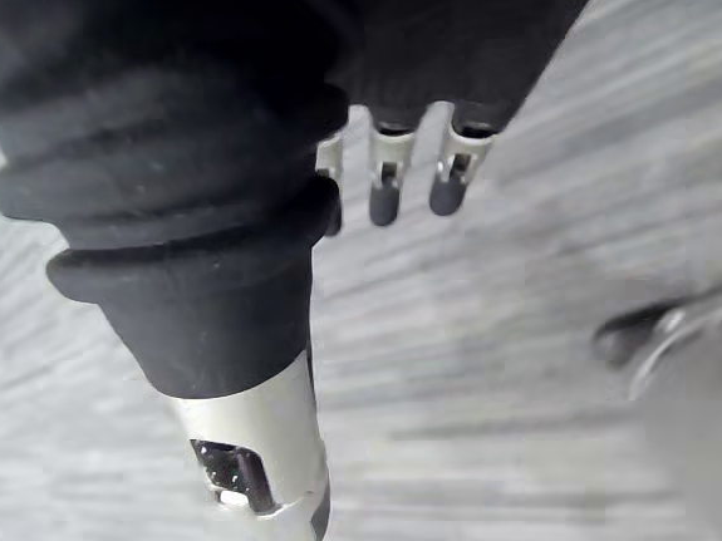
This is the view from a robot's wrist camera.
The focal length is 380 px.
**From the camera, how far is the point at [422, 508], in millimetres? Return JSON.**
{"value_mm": 672}

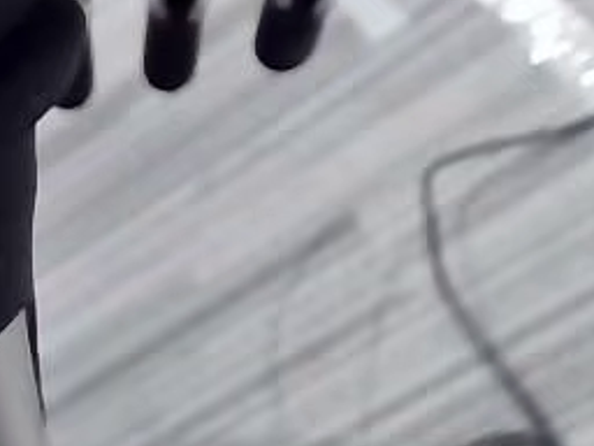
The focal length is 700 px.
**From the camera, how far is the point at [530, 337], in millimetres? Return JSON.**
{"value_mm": 587}

